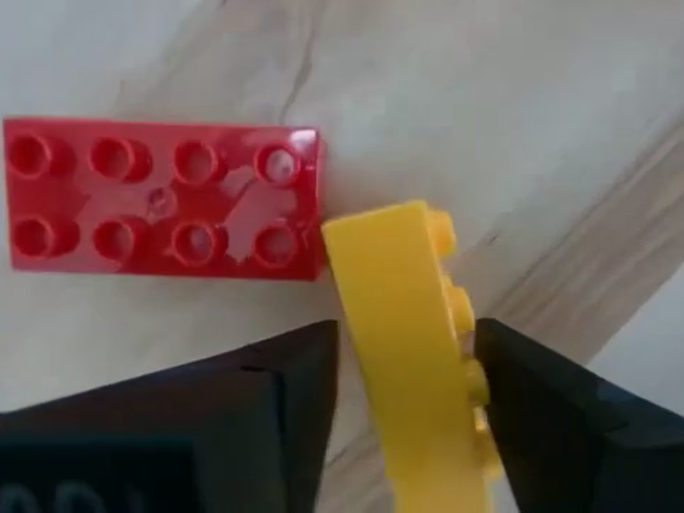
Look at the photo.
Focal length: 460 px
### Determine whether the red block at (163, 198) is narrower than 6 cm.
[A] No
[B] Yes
B

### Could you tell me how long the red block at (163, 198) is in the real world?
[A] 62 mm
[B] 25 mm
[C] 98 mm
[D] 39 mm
A

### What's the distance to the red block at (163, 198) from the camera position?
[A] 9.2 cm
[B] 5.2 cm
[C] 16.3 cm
A

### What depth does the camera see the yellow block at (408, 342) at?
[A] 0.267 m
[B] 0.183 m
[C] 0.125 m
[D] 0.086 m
D

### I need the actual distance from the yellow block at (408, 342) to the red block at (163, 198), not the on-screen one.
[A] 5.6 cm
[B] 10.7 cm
A

